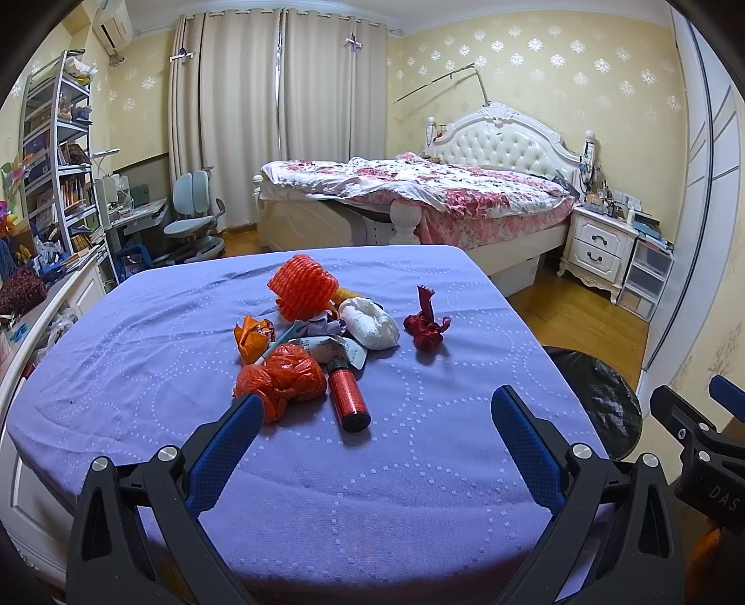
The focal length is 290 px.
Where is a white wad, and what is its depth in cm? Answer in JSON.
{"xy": [370, 322], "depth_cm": 28.9}
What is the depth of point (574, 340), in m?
1.22
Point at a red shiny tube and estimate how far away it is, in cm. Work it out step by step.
Pixel: (347, 396)
Opposite edges: (334, 405), (361, 394)
Size in pixels = √((361 - 334)² + (405 - 394)²) = 29 px
Physical size ≈ 2.3 cm
Depth = focal length · physical size / size in pixels = 290 · 2.3 / 29 = 23.0 cm
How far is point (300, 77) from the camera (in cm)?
215.3
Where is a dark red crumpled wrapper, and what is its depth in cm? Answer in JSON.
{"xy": [426, 321], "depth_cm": 30.4}
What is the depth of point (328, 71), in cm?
226.2
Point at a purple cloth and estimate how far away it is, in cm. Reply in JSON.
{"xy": [419, 465], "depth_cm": 18.4}
